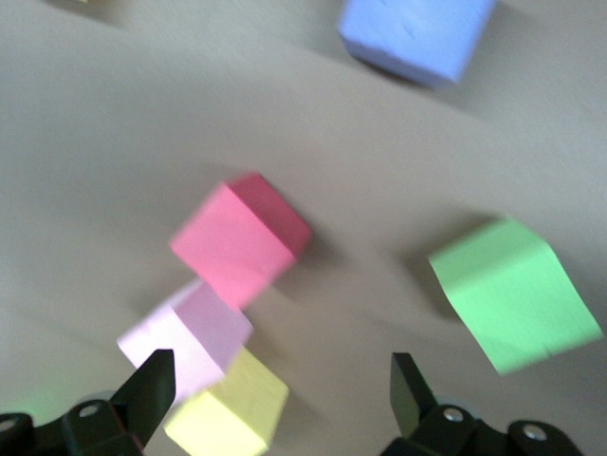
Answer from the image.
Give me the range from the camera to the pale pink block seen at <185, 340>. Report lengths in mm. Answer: Around 250 mm.
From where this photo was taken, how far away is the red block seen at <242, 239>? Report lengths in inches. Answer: Roughly 8.6 in from the viewpoint.
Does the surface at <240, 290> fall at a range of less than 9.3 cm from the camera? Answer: no
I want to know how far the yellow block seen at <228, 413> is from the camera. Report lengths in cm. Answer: It's 26.2 cm away.
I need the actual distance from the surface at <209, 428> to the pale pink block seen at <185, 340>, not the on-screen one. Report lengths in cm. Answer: Somewhere around 7.3 cm.
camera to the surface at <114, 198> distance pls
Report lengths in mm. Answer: Maybe 300 mm.
